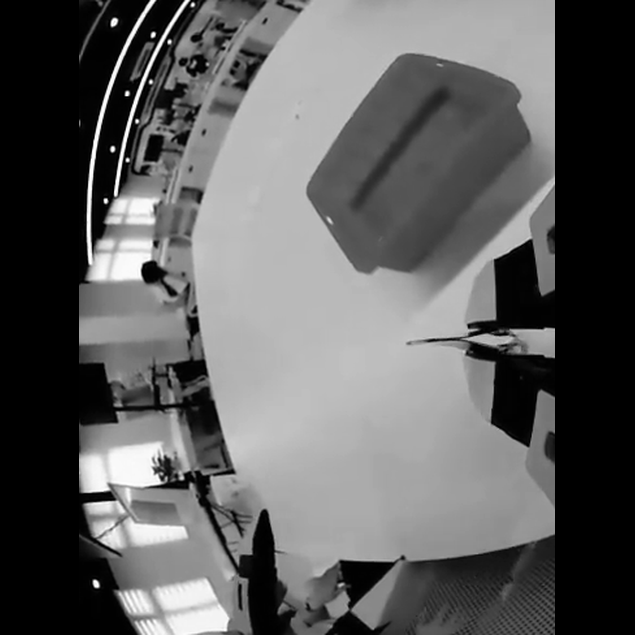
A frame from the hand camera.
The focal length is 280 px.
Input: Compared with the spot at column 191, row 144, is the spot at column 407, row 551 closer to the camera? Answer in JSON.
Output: {"value": true}
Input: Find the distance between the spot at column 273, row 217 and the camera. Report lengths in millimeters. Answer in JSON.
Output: {"value_mm": 410}
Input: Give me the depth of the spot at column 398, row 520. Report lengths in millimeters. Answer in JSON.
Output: {"value_mm": 200}
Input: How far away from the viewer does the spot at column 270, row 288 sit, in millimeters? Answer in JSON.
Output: {"value_mm": 409}
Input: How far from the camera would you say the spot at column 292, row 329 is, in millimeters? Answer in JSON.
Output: {"value_mm": 353}
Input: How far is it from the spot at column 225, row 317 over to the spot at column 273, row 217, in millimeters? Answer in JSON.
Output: {"value_mm": 281}
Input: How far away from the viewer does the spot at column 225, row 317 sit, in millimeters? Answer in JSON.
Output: {"value_mm": 599}
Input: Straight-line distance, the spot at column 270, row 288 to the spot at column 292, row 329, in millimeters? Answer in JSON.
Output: {"value_mm": 91}
